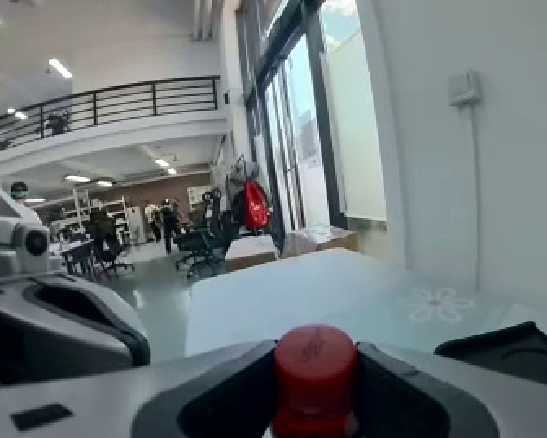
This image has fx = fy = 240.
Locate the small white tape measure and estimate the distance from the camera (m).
This image doesn't seem to have a small white tape measure in it.
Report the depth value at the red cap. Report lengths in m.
Approximately 0.08 m.
